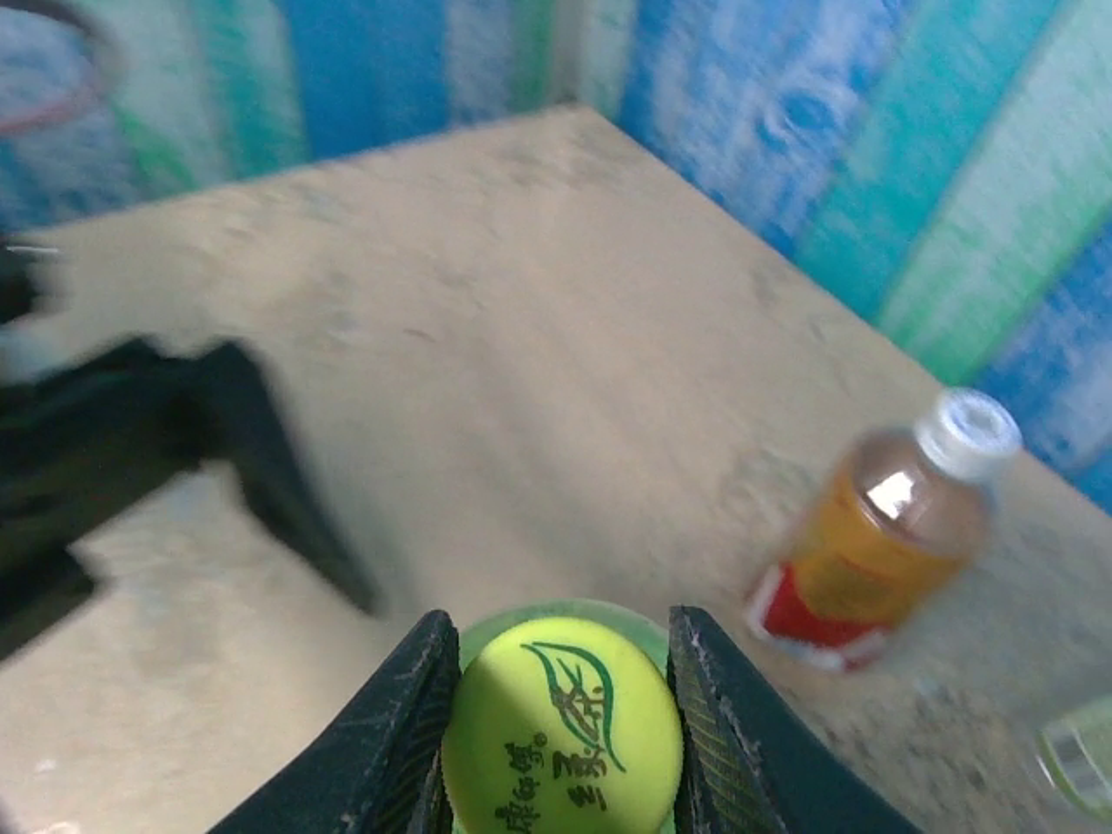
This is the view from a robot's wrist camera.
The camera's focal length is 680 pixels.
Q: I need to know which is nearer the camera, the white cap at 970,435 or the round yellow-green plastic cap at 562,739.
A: round yellow-green plastic cap
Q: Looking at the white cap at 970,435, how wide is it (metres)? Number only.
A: 0.03
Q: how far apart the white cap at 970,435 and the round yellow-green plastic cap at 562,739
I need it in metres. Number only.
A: 0.23
